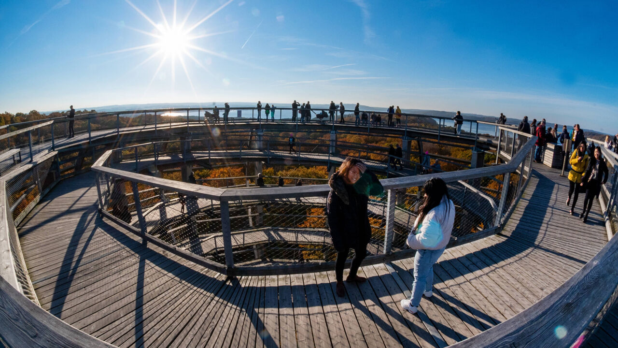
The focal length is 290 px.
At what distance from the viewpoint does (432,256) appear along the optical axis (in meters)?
2.68

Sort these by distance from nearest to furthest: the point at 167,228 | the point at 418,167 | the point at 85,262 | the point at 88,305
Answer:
the point at 88,305, the point at 85,262, the point at 167,228, the point at 418,167

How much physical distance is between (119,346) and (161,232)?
248 inches

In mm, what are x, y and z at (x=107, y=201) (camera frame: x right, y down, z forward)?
(-4090, 563, 5926)

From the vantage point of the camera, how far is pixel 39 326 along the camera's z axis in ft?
3.46

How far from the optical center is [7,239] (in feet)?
7.18

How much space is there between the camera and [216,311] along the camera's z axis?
276 cm

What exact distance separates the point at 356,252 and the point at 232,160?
14550 mm

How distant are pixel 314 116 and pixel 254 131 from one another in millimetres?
6155

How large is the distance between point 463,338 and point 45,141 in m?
14.7

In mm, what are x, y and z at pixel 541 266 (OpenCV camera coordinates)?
(3009, 1188, 3771)

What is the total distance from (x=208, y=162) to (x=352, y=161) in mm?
14491

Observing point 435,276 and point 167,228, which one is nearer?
point 435,276

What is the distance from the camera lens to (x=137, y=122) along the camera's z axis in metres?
19.9

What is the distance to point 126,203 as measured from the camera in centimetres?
669

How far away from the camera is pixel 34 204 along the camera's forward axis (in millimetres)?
6258

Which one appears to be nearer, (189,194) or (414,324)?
(414,324)

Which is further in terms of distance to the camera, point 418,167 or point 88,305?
point 418,167

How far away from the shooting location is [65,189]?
7.87 meters

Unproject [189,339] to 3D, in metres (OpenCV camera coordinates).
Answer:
(-1.00, 1.38, 2.44)

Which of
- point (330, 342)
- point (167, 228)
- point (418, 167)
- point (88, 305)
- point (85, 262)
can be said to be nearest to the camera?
point (330, 342)

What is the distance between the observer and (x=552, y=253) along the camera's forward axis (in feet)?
13.6

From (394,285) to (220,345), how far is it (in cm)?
183
